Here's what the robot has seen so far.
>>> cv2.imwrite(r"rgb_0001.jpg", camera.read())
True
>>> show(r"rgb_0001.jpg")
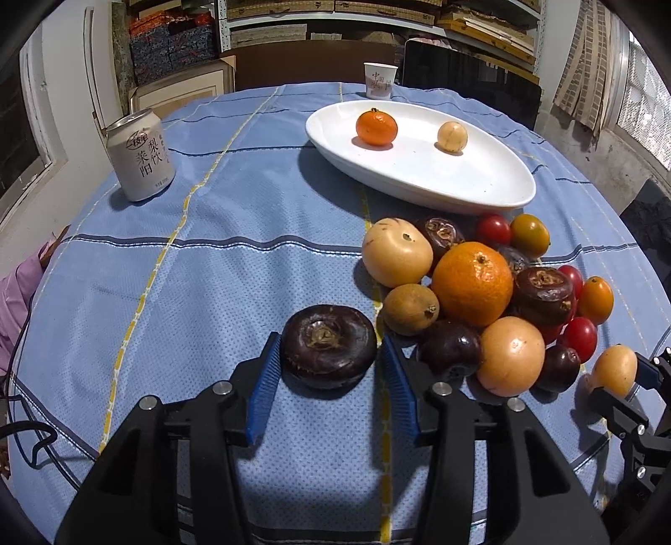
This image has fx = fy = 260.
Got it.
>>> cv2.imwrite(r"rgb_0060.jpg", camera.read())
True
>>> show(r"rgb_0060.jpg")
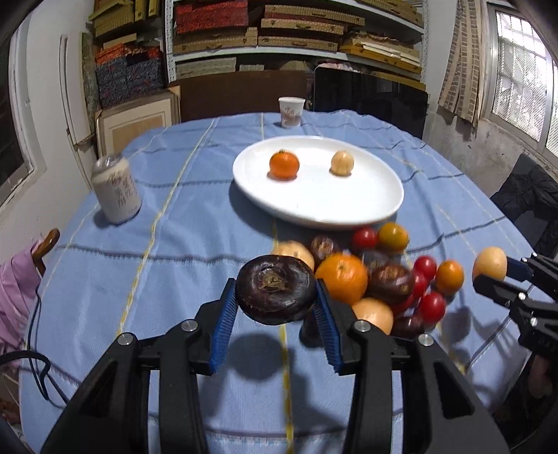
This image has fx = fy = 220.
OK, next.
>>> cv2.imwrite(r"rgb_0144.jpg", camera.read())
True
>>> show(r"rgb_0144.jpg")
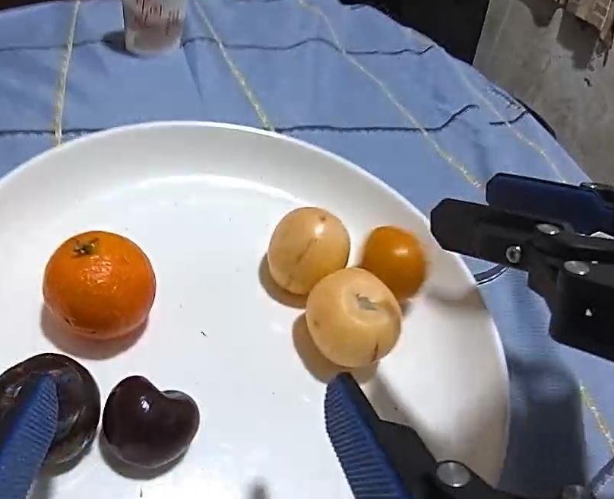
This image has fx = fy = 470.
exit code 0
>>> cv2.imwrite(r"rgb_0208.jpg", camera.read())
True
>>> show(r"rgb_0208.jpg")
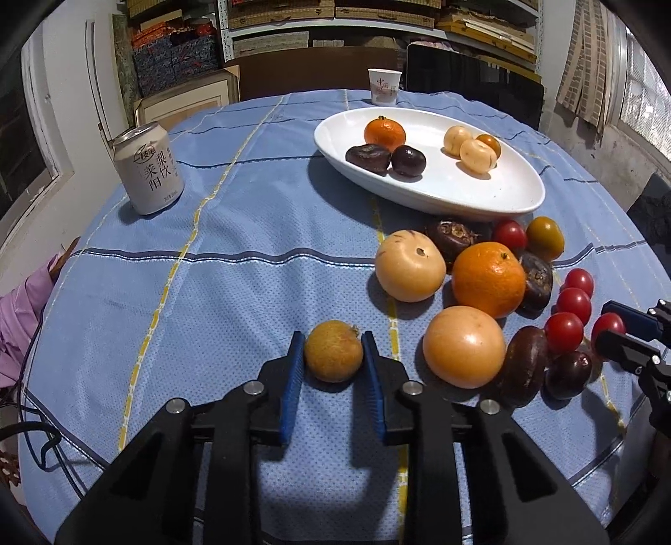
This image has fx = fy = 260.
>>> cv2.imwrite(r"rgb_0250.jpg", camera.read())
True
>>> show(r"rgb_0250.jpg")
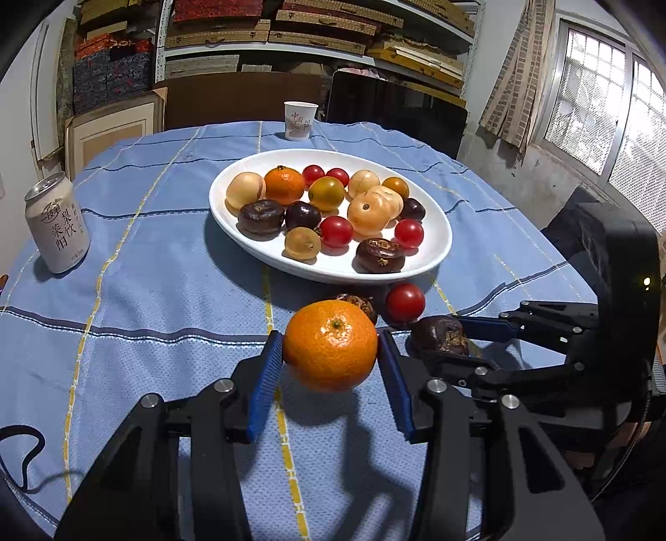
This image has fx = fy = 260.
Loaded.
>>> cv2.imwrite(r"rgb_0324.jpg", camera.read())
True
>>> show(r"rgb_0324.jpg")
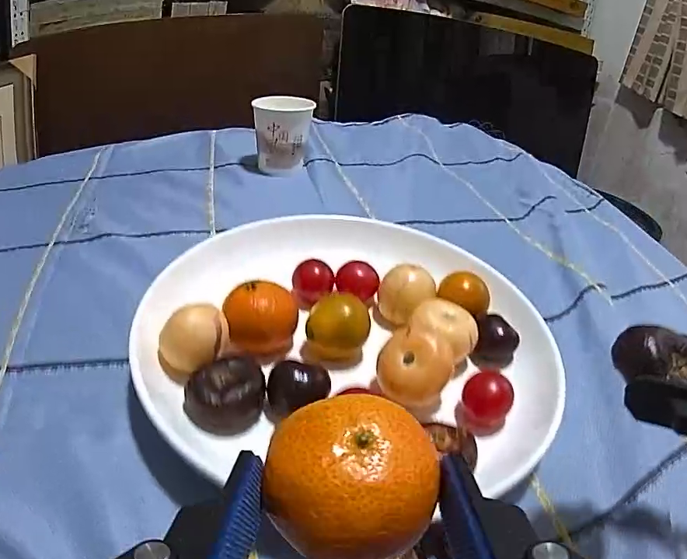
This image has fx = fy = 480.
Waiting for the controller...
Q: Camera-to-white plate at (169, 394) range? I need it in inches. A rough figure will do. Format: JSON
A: {"result_in": 9}
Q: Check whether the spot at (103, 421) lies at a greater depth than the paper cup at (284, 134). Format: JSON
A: {"result": false}
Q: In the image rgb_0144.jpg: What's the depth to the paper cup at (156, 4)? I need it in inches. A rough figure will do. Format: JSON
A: {"result_in": 14}
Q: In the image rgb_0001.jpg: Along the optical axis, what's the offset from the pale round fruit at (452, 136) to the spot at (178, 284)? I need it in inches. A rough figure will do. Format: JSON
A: {"result_in": -4}
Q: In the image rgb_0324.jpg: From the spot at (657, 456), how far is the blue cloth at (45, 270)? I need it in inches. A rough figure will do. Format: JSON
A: {"result_in": 19}
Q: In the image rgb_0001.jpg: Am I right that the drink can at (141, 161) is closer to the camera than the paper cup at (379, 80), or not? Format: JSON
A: {"result": true}
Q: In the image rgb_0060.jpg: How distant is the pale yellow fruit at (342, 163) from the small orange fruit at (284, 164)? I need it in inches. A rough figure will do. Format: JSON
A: {"result_in": 4}
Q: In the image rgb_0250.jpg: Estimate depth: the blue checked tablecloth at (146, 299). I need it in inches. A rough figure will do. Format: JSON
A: {"result_in": 6}
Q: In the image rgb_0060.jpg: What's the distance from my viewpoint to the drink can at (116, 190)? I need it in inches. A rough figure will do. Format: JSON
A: {"result_in": 9}
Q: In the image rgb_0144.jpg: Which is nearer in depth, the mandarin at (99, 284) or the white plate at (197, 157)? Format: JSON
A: {"result": "mandarin"}
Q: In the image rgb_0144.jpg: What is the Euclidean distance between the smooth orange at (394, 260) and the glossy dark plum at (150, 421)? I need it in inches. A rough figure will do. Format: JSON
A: {"result_in": 5}
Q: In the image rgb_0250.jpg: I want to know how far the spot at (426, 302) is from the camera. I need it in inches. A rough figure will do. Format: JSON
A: {"result_in": 8}
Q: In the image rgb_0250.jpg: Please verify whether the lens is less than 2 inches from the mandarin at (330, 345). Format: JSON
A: {"result": false}
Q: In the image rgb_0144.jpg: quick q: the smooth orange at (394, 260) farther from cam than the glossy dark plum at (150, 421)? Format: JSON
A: {"result": true}
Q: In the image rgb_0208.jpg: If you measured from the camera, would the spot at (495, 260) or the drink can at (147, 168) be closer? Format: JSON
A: {"result": "spot at (495, 260)"}
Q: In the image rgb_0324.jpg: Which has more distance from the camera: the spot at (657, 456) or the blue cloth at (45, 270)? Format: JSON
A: {"result": "blue cloth at (45, 270)"}
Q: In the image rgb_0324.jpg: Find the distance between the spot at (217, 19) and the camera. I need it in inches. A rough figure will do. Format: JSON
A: {"result_in": 46}
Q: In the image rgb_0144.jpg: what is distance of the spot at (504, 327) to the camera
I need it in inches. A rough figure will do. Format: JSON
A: {"result_in": 11}
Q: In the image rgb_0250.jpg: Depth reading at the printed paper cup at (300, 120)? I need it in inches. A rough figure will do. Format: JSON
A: {"result_in": 18}
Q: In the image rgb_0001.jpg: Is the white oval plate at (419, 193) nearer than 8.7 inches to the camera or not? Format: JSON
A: {"result": true}
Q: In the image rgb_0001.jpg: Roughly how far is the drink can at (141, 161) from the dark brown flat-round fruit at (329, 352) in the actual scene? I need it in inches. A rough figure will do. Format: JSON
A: {"result_in": 10}
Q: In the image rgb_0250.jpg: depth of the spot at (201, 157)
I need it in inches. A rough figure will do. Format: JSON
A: {"result_in": 14}
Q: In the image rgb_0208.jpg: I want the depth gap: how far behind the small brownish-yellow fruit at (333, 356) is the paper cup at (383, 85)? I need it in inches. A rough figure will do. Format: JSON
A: {"result_in": 12}
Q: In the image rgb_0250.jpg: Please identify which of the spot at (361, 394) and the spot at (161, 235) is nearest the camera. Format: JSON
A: {"result": "spot at (361, 394)"}
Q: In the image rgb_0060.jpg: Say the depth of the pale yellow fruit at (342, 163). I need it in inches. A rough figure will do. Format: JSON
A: {"result_in": 13}
